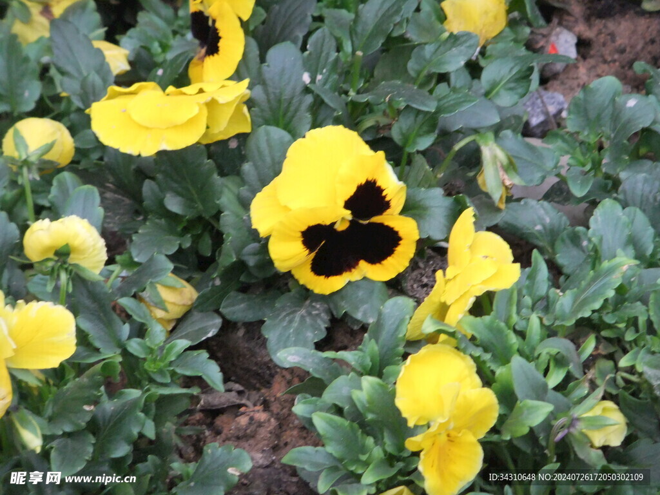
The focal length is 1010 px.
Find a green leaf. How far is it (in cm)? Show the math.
Location: (282, 92)
Endpoints: (280, 43), (283, 129)
Apparent span = sqrt((283 - 280)**2 + (129 - 43)**2) = 86 px
Actual span ~ 3.4 cm
Distance = focal length * actual span / apparent span = 1010 * 3.4 / 86 = 39.9 cm
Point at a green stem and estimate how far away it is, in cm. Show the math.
Location: (28, 194)
Endpoints: (24, 165), (32, 223)
Apparent span = sqrt((32 - 24)**2 + (223 - 165)**2) = 59 px
Actual span ~ 2.3 cm
Distance = focal length * actual span / apparent span = 1010 * 2.3 / 59 = 39.4 cm
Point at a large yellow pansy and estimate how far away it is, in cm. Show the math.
Location: (334, 213)
Endpoints: (290, 147), (382, 279)
Apparent span = sqrt((382 - 290)**2 + (279 - 147)**2) = 161 px
Actual span ~ 5.8 cm
Distance = focal length * actual span / apparent span = 1010 * 5.8 / 161 = 36.4 cm
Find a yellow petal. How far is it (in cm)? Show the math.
Location: (318, 166)
Endpoints: (283, 204), (350, 131)
Apparent span = sqrt((350 - 283)**2 + (204 - 131)**2) = 99 px
Actual span ~ 3.6 cm
Distance = focal length * actual span / apparent span = 1010 * 3.6 / 99 = 36.7 cm
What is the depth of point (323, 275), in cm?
37.8
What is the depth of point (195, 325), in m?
0.38
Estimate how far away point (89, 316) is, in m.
0.35
